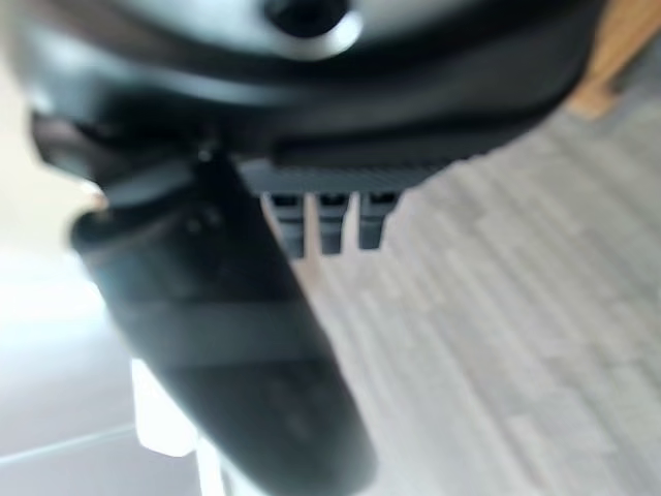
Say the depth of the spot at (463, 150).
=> approximately 6.2 cm
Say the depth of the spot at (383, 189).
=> approximately 8.0 cm
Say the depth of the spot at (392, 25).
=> approximately 4.7 cm
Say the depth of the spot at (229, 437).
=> approximately 6.9 cm
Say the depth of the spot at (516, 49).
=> approximately 5.0 cm
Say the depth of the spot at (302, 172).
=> approximately 6.9 cm
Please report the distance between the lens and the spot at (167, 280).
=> approximately 6.1 cm
